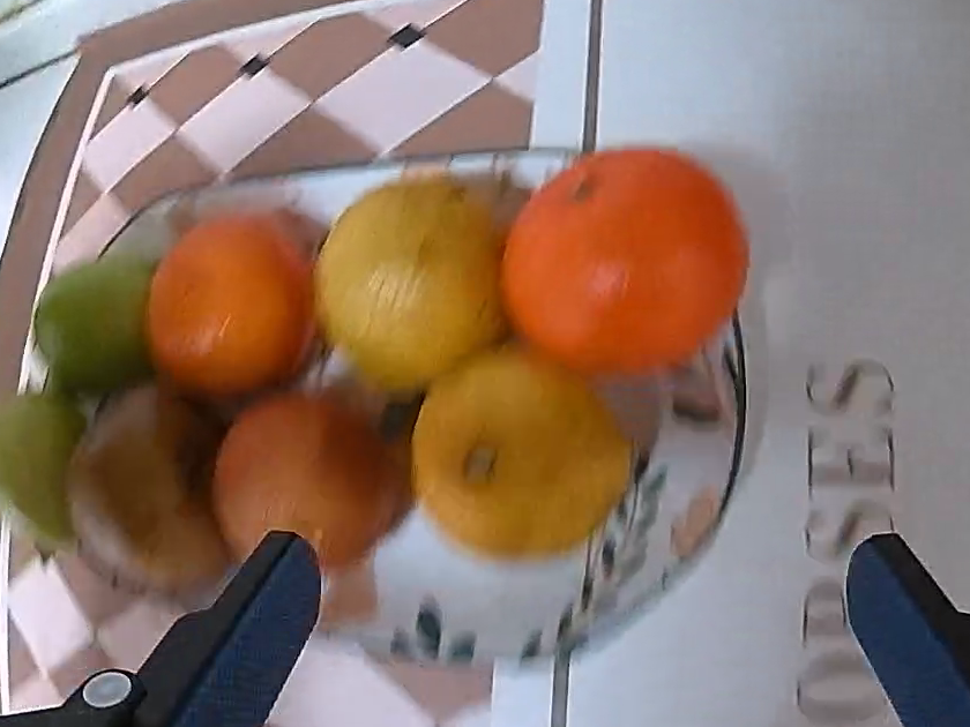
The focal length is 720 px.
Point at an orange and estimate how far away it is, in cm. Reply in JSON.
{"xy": [627, 255], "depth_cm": 15.9}
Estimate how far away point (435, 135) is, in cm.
26.7
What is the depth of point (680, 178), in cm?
16.2
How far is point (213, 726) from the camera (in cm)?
7.1
